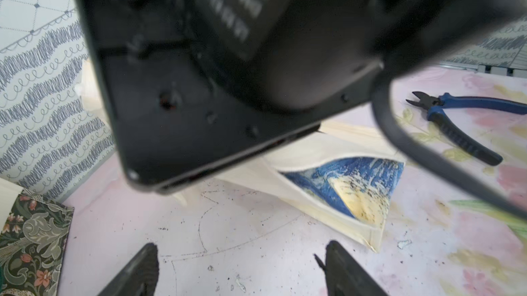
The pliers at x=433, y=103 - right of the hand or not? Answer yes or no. Yes
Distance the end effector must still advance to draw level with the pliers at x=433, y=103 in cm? 29.8 centimeters from the fingertips.
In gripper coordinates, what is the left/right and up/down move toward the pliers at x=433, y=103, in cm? Shift 32.7 centimeters right and 5.4 centimeters down.
